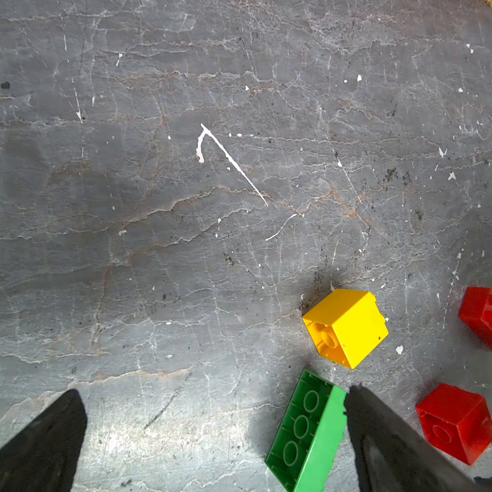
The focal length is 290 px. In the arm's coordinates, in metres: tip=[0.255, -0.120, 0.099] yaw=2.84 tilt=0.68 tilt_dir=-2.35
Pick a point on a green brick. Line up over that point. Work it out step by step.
Green brick: at (311, 433)
Spot straight below the gripper: (167, 352)
Error right in the picture ≈ 0.085 m
Error up in the picture ≈ -0.048 m
Picture right, in the arm's axes = (cos(yaw), sin(yaw)) = (cos(2.84), sin(2.84)) = (-0.955, 0.297)
Picture up, in the arm's axes = (-sin(yaw), cos(yaw)) = (-0.297, -0.955)
Move = error right × picture right + error up × picture up = 0.085 × (-0.955, 0.297) + (-0.048) × (-0.297, -0.955) = (-0.067, 0.071) m
Goal = tip + move = (0.255, -0.120) + (-0.067, 0.071) = (0.188, -0.049) m
Length of the move = √((-0.067)² + 0.071²) = 0.098 m
Lined up before the move (within 0.02 m)? 0.098 ≥ 0.02, so no
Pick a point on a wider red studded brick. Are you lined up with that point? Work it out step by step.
Wider red studded brick: at (486, 313)
Spot straight below the gripper: (167, 352)
Error right in the picture ≈ 0.277 m
Error up in the picture ≈ 0.012 m
Picture right, in the arm's axes = (cos(yaw), sin(yaw)) = (cos(2.84), sin(2.84)) = (-0.955, 0.297)
Picture up, in the arm's axes = (-sin(yaw), cos(yaw)) = (-0.297, -0.955)
Move = error right × picture right + error up × picture up = 0.277 × (-0.955, 0.297) + 0.012 × (-0.297, -0.955) = (-0.268, 0.071) m
Goal = tip + move = (0.255, -0.120) + (-0.268, 0.071) = (-0.013, -0.049) m
Length of the move = √((-0.268)² + 0.071²) = 0.277 m
Lined up (within 0.02 m)? 0.277 ≥ 0.02, so no
